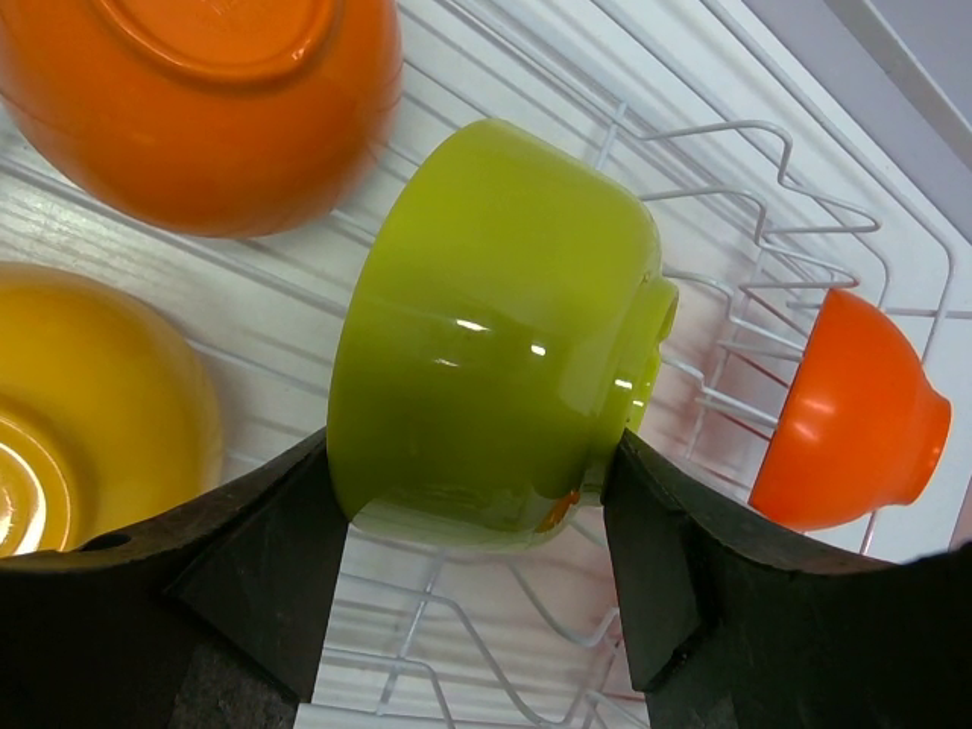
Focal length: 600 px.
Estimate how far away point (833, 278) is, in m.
0.37
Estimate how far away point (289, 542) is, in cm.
10.3
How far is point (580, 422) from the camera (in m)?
0.11
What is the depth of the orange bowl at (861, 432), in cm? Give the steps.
Actual size ≈ 8.6 cm
Edge pixels: (825, 528), (899, 332)
Apparent size = sqrt((899 - 825)^2 + (528 - 332)^2) = 210 px
Depth = focal length * actual size / apparent size = 600 * 8.6 / 210 = 24.6 cm
